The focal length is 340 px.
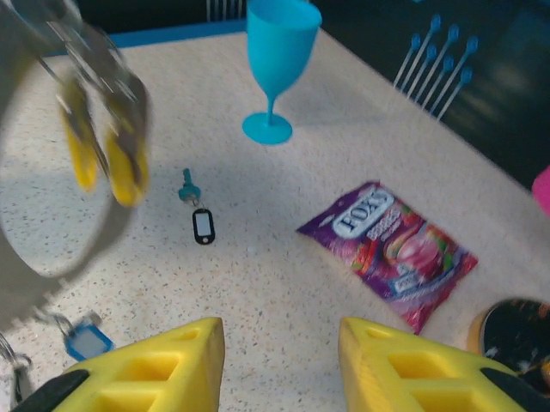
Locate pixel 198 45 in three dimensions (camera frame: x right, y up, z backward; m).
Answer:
(-0.146, 0.306, -0.624)

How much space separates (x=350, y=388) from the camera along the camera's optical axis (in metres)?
0.083

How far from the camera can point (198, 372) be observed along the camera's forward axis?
0.225 ft

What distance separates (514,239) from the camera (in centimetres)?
43.6

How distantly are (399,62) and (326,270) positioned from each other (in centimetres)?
45.4

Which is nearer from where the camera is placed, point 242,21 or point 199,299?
point 199,299

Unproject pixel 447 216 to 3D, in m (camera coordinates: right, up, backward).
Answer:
(0.226, -0.010, -0.443)

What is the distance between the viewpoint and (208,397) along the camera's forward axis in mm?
77

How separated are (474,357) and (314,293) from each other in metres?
0.284

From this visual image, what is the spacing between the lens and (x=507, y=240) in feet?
1.420

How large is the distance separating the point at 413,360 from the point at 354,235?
0.982 feet

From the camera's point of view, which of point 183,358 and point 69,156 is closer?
point 183,358

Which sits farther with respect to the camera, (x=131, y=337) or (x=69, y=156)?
(x=69, y=156)

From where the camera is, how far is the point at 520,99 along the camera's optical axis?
471mm

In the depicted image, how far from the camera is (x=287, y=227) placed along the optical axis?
39.3 cm

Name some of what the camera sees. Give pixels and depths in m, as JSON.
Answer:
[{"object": "blue goblet", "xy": [275, 52], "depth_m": 0.365}, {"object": "black-tagged key", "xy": [203, 224], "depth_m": 0.376}, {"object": "table", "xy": [284, 284], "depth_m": 0.347}]

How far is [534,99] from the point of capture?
0.456m

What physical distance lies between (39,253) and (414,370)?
36.7 cm
